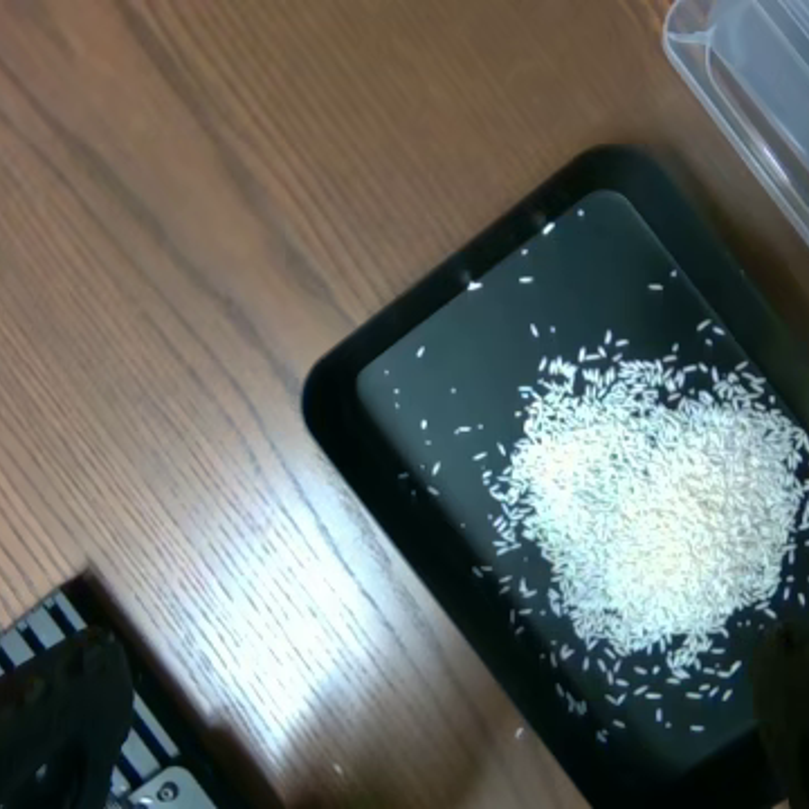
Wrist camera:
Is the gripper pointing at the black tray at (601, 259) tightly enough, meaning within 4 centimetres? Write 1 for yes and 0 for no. 0
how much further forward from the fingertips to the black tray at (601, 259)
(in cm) Around 27 centimetres forward.
